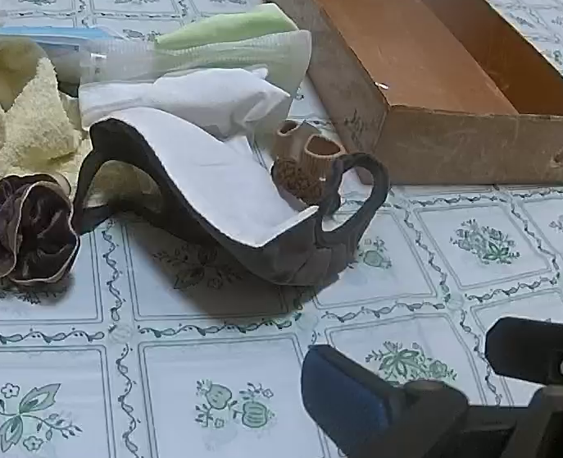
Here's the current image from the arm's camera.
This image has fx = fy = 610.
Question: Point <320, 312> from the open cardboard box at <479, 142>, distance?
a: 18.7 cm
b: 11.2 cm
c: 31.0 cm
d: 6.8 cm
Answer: a

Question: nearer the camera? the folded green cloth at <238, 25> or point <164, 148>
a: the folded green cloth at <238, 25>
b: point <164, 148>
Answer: b

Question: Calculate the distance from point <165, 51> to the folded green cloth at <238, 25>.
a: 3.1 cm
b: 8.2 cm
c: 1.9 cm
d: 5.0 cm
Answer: d

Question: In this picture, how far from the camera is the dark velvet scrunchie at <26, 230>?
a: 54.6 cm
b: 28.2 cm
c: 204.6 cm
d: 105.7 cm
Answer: b

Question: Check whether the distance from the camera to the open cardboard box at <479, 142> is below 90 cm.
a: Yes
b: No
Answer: a

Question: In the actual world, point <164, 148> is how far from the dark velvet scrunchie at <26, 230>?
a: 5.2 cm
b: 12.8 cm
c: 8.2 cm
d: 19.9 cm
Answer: c

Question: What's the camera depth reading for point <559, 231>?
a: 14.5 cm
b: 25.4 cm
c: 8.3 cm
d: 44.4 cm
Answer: d

